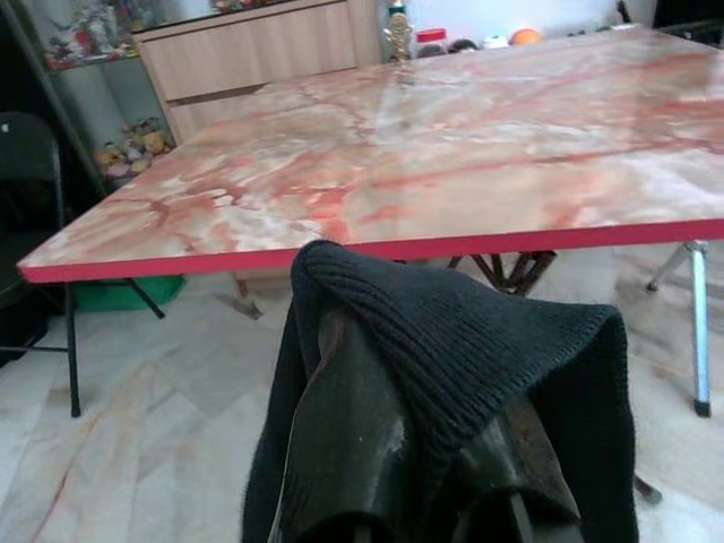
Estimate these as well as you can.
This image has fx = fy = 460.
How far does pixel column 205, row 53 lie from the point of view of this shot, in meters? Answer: Close to 1.165m.
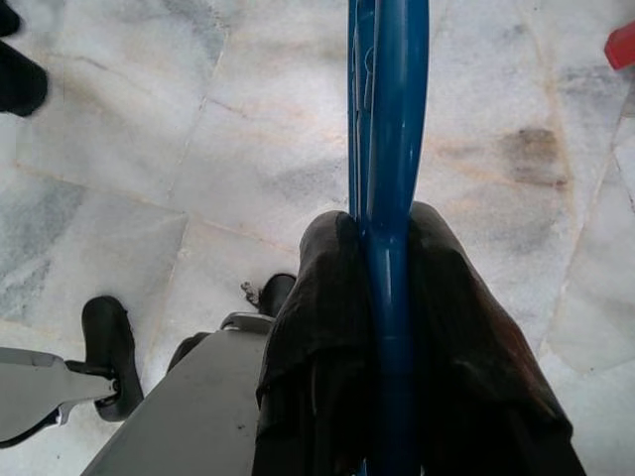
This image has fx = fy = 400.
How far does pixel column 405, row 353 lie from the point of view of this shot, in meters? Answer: Close to 0.064m.
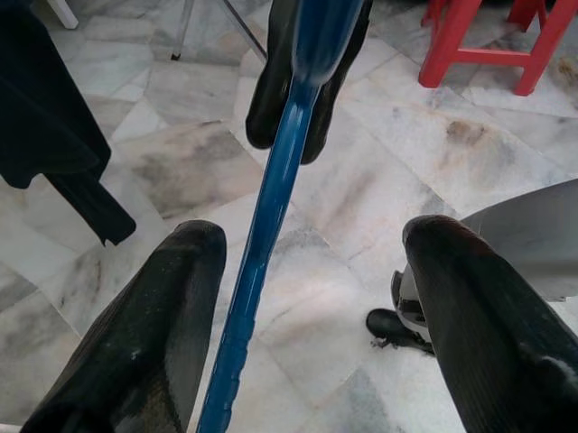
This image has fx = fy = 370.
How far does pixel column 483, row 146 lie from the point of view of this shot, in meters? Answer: Close to 1.056m.
